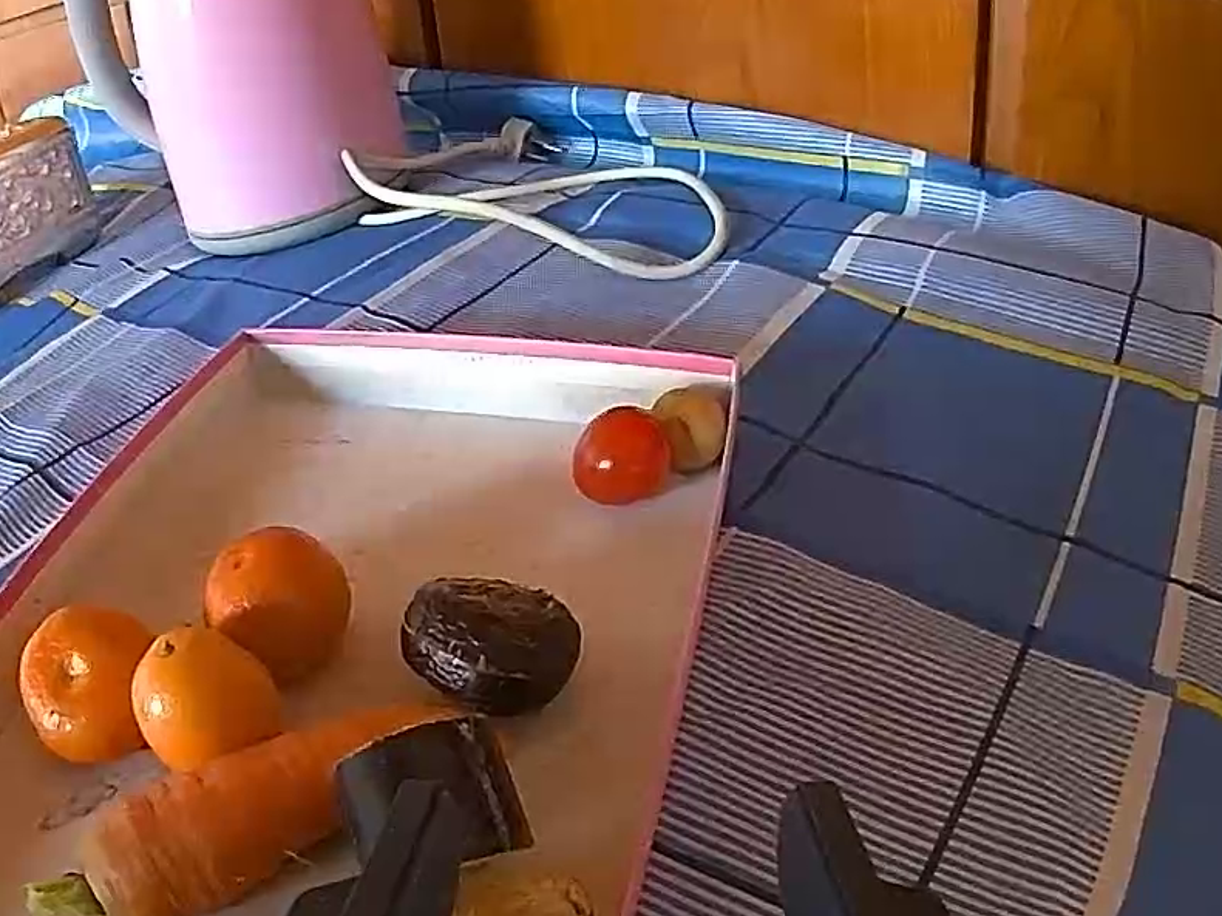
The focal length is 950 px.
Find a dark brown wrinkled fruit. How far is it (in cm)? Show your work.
Position in the image: (485, 641)
Endpoints: (402, 623), (574, 666)
Size in pixels = √((574 − 402)² + (666 − 623)²) = 177 px
True size ≈ 4.3 cm
Distance = focal length × true size ÷ size in pixels = 950 × 4.3 ÷ 177 = 23.1 cm
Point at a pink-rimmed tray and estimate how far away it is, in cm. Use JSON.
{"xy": [417, 453], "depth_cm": 31.9}
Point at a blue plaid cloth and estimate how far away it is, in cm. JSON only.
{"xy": [1198, 620], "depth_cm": 25.0}
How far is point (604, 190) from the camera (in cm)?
49.8
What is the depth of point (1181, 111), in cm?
38.9
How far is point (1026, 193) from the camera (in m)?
0.453
